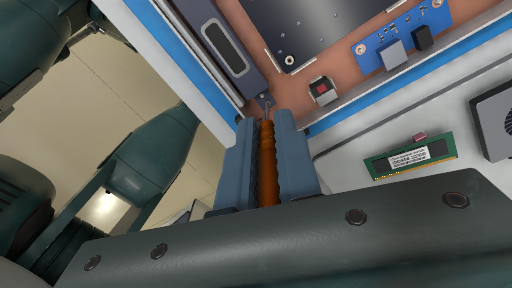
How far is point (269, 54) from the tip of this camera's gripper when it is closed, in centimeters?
5.6

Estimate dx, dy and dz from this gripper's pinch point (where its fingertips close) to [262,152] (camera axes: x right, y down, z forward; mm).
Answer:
(-4, 14, -29)

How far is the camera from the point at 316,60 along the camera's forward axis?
0.580 feet

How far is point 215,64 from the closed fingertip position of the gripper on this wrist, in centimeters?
5.9

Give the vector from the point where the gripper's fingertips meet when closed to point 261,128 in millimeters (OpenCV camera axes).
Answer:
(-4, 1, -6)

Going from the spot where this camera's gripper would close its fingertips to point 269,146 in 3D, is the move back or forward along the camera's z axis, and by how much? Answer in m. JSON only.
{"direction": "back", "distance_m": 0.026}

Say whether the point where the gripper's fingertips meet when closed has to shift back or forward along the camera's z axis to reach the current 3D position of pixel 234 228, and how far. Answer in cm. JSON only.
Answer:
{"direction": "back", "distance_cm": 8.8}

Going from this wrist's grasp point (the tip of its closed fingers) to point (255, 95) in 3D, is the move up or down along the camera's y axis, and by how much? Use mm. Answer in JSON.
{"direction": "up", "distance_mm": 25}

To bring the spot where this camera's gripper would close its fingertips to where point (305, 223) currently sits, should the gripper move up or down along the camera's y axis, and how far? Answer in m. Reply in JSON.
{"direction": "down", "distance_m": 0.029}

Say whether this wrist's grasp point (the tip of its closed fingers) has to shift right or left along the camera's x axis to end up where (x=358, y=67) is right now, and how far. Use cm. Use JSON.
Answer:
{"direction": "right", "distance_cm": 6.7}

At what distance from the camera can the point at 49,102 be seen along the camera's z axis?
1.082 m

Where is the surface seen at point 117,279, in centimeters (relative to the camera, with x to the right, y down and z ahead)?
(-3.4, 3.4, 6.2)

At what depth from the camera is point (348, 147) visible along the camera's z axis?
221 mm

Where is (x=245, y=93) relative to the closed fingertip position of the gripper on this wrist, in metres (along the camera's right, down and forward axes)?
(-0.015, -0.027, 0.027)

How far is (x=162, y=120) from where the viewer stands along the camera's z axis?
445 millimetres

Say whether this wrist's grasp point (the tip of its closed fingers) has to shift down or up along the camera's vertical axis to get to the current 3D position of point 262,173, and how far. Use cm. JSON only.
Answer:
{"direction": "down", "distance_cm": 2.3}

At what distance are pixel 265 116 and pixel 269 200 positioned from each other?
7.7cm

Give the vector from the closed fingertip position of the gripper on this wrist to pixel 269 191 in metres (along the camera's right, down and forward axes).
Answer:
(-0.002, 0.029, -0.054)
